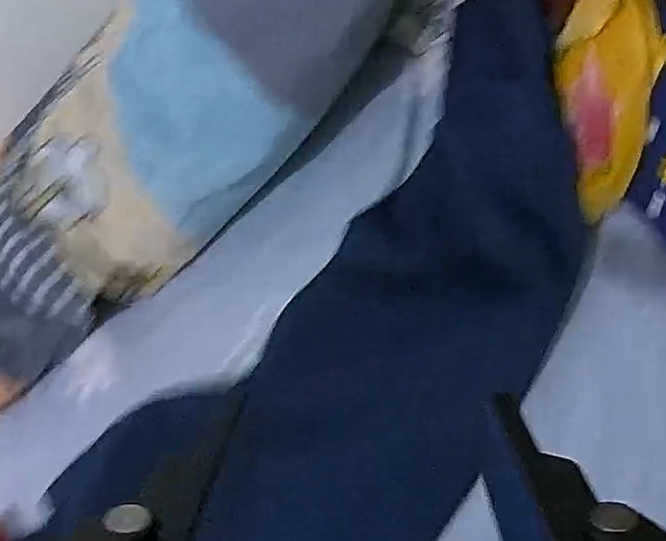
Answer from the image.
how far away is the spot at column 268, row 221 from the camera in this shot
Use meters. That's 0.429 m.
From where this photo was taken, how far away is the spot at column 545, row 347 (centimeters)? Estimated at 25.0 cm.
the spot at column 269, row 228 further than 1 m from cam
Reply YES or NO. NO
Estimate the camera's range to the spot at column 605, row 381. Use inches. It's roughly 9.0 in from the lens.
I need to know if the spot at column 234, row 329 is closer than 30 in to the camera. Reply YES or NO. YES
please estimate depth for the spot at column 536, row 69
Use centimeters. Somewhere near 25.0 cm.
